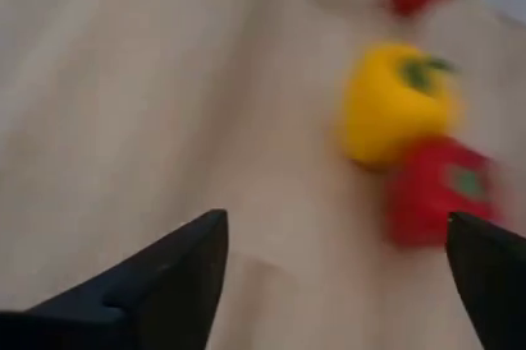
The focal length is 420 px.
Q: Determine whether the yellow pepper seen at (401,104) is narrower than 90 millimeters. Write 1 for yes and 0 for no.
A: 1
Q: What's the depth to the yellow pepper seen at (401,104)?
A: 0.249 meters
